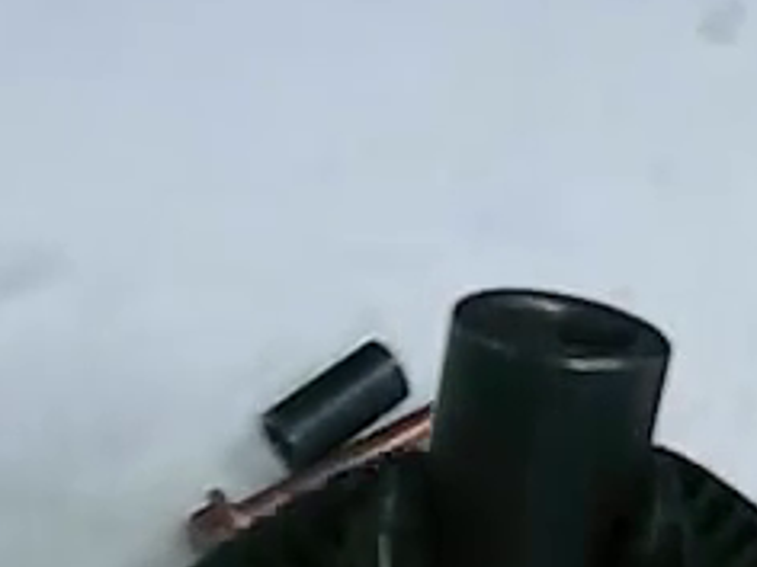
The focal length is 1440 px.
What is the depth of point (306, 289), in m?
0.381
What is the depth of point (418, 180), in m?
0.410
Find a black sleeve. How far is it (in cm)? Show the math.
Pixel: (540, 405)
Opposite edges: (425, 495), (629, 551)
Span in pixels = sqrt((629 - 425)^2 + (551 - 495)^2) = 212 px
True span ≈ 1.9 cm
Distance from the camera = focal length * true span / span in pixels = 1440 * 1.9 / 212 = 12.9 cm
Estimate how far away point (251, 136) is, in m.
0.419
